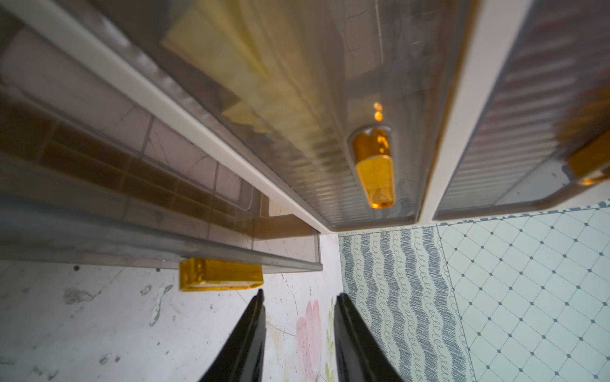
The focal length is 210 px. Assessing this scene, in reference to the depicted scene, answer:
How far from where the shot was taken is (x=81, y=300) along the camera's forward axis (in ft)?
0.321

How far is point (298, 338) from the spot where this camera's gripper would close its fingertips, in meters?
0.236

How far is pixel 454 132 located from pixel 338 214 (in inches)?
3.57

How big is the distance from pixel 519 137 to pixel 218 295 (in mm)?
198

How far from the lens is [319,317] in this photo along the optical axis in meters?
0.367

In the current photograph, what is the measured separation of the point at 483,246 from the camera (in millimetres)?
528

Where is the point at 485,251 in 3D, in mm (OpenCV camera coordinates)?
(454, 151, 524)

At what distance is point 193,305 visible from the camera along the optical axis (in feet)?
0.489

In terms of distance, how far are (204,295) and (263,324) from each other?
0.089 metres

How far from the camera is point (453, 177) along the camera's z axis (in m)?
0.095

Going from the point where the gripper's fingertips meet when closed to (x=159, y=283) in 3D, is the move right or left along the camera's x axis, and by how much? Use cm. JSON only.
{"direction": "left", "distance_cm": 8.6}

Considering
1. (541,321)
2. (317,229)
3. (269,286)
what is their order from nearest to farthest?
(317,229)
(269,286)
(541,321)

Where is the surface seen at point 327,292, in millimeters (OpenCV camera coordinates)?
(54, 200, 431)

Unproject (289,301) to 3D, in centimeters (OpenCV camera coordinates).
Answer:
(-1.5, 14.0, 27.8)

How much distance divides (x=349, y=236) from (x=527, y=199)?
561mm

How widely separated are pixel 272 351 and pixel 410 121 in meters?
0.250

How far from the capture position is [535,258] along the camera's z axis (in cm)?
48.5

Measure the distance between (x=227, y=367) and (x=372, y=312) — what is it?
631 mm

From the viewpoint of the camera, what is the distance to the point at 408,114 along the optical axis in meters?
0.065

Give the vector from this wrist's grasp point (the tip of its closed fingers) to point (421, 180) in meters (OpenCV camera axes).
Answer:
(0.057, -0.053, 0.006)

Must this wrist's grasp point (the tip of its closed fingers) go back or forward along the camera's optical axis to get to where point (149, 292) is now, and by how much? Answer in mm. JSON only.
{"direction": "forward", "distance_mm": 29}

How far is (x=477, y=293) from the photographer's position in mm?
508

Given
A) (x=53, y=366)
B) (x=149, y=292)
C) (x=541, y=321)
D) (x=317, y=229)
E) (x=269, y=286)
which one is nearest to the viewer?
(x=53, y=366)

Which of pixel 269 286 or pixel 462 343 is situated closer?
pixel 269 286

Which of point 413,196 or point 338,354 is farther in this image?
point 413,196

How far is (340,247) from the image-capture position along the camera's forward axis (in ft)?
2.197
